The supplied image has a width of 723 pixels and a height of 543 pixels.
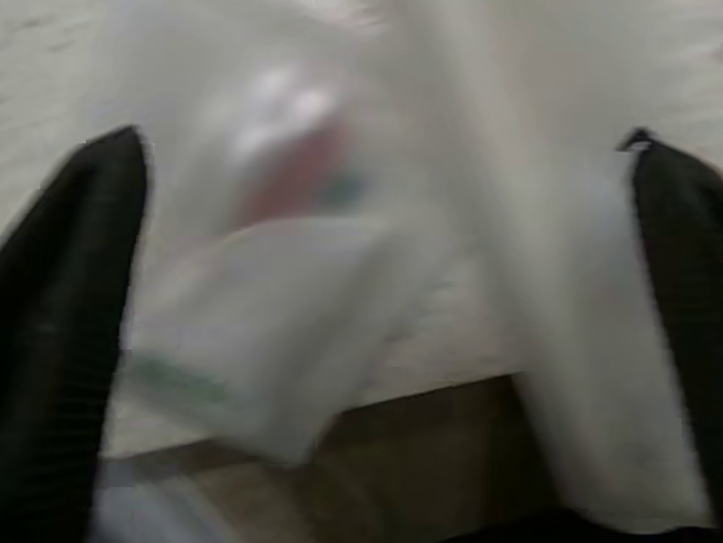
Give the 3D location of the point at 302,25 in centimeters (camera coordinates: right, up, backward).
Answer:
(-0.9, 3.7, -13.8)

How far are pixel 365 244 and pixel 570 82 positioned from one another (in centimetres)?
4.4

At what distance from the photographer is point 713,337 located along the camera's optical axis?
10.5cm

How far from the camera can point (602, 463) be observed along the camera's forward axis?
17.4 cm

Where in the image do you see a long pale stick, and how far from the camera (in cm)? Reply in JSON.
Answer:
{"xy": [486, 116], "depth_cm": 14.3}

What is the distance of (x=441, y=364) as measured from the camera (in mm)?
181

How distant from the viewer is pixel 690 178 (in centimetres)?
11.6

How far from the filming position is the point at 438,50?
138 millimetres

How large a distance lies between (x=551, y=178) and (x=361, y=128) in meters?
0.03

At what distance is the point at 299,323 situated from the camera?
17.5 cm

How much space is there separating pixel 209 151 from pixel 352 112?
1.01 inches

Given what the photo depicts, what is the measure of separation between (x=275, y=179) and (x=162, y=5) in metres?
0.03

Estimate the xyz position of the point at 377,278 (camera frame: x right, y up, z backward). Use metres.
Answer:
(0.002, -0.001, -0.166)

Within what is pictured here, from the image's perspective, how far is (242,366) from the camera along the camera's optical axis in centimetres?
18.5

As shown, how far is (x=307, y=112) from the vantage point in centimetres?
14.6
